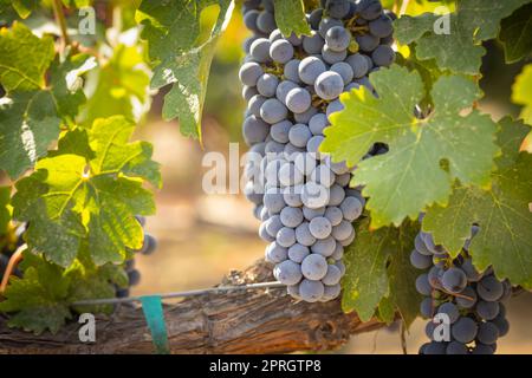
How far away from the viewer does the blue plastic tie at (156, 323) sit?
61.3 cm.
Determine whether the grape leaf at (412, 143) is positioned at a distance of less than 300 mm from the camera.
No.
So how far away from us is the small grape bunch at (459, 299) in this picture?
57.1 cm.
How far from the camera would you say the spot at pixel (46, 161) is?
57.6 cm.
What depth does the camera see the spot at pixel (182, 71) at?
54.6 cm.
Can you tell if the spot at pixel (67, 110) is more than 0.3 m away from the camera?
Yes.
